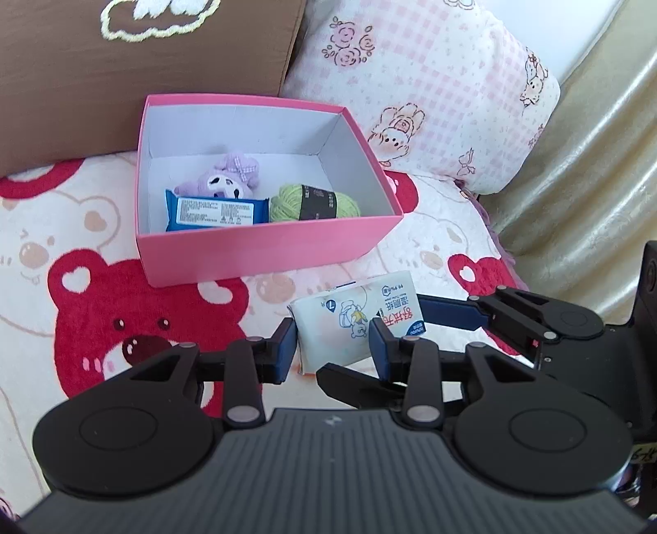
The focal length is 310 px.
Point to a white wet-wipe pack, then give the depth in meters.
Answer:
(353,316), 0.148 meters

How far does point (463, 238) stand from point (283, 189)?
375 millimetres

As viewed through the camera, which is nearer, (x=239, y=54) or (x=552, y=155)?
(x=239, y=54)

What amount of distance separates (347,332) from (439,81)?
492 millimetres

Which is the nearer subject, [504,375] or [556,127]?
[504,375]

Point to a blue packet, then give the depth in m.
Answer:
[216,212], 0.334 m

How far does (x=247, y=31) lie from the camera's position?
0.986 ft

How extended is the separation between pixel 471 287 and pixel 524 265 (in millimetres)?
458

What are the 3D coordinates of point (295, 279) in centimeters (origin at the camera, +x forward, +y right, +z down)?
(38.3, -4.4, 3.2)

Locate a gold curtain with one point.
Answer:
[596, 164]

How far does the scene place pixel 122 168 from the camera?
0.346m

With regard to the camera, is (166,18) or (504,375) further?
(166,18)

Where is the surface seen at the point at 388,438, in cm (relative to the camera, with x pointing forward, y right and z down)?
(5.3, 1.2, 3.7)

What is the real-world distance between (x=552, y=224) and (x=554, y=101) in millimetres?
390

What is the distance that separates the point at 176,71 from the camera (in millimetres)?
296

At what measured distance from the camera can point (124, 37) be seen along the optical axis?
0.759 feet

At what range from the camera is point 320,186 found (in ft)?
1.554

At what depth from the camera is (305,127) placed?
0.441 m

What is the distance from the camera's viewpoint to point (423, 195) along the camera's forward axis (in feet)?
1.903

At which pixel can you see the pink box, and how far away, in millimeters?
(263,247), 301 millimeters

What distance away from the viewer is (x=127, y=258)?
299mm

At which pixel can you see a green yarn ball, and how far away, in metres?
[316,203], 0.355 metres

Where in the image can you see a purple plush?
[224, 181]
